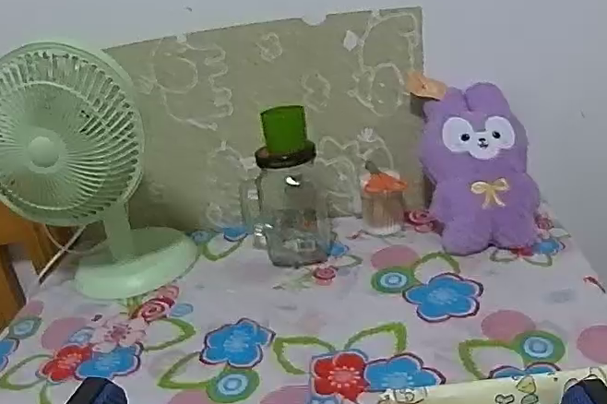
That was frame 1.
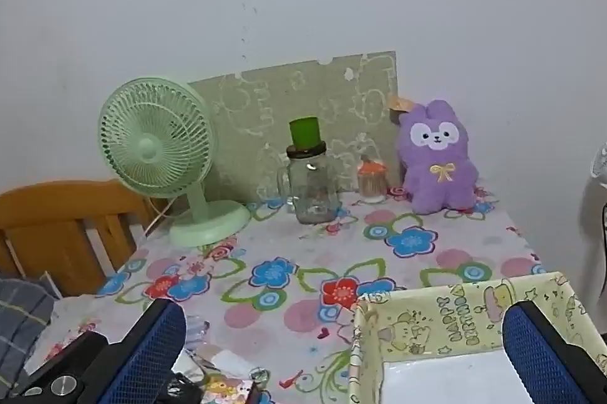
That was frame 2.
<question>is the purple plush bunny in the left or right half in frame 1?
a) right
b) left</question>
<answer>a)</answer>
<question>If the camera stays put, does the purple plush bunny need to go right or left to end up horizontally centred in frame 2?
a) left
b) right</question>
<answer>a)</answer>
